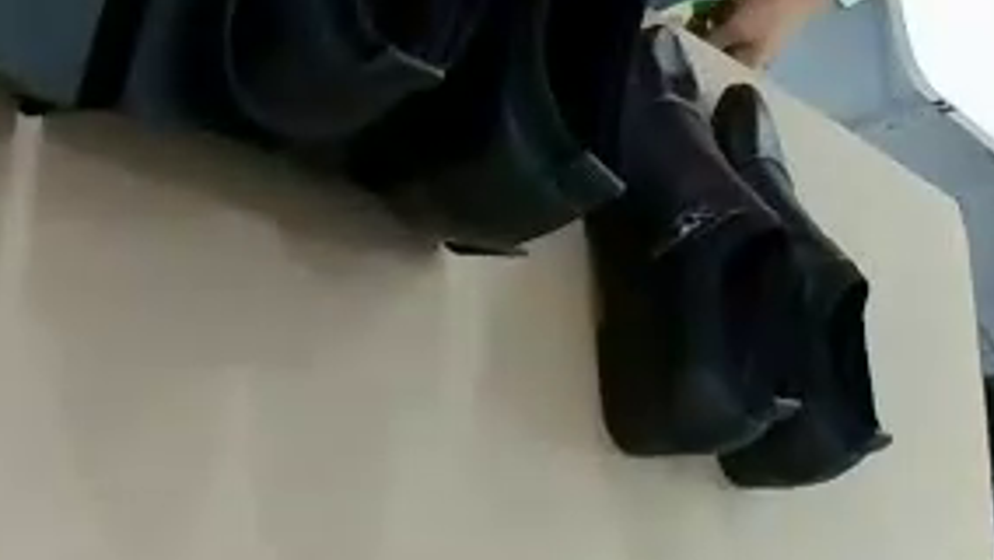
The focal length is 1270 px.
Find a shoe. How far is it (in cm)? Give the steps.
Location: (694, 257)
Opposite edges: (593, 248), (785, 234)
Apparent span = √((785 - 593)² + (248 - 234)²) = 193 px
True span ≈ 10.9 cm
Depth = focal length · true span / apparent span = 1270 · 10.9 / 193 = 71.7 cm
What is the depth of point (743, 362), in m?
0.683
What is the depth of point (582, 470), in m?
0.690
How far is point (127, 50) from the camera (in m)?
0.432
